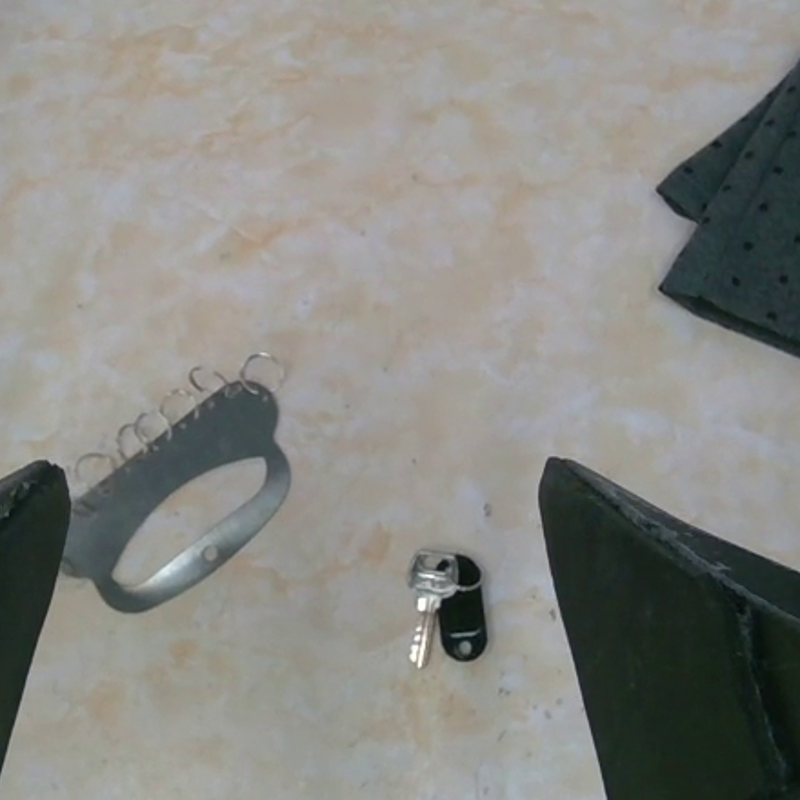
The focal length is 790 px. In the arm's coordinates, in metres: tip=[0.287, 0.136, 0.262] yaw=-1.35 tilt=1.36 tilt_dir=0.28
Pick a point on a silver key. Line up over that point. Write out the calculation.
Silver key: at (435, 564)
Spot straight below the gripper: (459, 654)
Error right in the image ≈ -0.009 m
Error up in the image ≈ 0.042 m
Image right, in the arm's axes = (cos(yaw), sin(yaw)) = (cos(-1.35), sin(-1.35)) = (0.219, -0.976)
Image up, in the arm's axes = (-sin(yaw), cos(yaw)) = (0.976, 0.219)
Move = error right * image right + error up * image up = -0.009 * (0.219, -0.976) + 0.042 * (0.976, 0.219) = (0.039, 0.018) m
Goal = tip + move = (0.287, 0.136) + (0.039, 0.018) = (0.326, 0.154) m
Distance to move = sqrt(0.039^2 + 0.018^2) = 0.043 m
Lined up before the move (within 0.02 m)? 0.043 >= 0.02, so no
